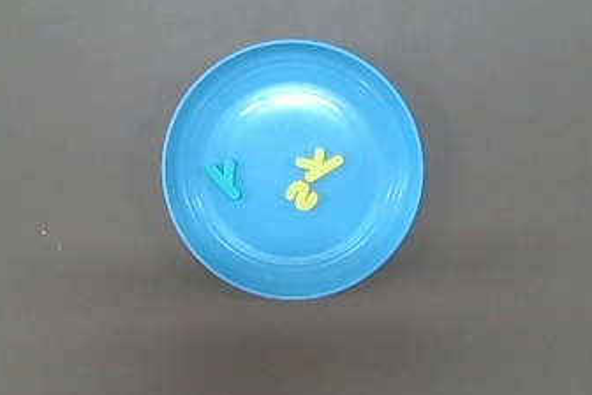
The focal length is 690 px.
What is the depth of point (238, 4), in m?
0.531
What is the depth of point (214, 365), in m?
0.560
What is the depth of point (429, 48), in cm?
52.8
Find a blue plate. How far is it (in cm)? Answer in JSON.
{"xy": [293, 166], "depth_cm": 53.4}
